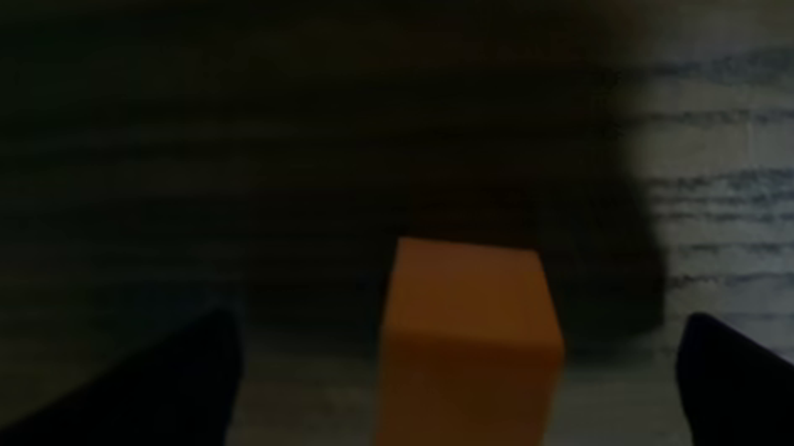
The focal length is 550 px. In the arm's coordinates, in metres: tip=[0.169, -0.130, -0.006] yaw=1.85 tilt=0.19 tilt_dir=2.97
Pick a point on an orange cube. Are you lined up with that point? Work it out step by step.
Orange cube: pixel (472, 344)
Going straight down, the gripper lands at: (452, 346)
Gap right in the picture ≈ 0.002 m
Gap up in the picture ≈ 0.015 m
Picture right, in the arm's axes = (cos(yaw), sin(yaw)) = (cos(1.85), sin(1.85)) = (-0.276, 0.961)
Picture up, in the arm's axes = (-sin(yaw), cos(yaw)) = (-0.961, -0.276)
Move = gap right × picture right + gap up × picture up = 0.002 × (-0.276, 0.961) + 0.015 × (-0.961, -0.276) = (-0.015, -0.002) m
New position = tip + move = (0.169, -0.130) + (-0.015, -0.002) = (0.154, -0.132) m
Length of the move = √((-0.015)² + (-0.002)²) = 0.015 m
Lined up (within 0.02 m)? 0.015 < 0.02, so yes
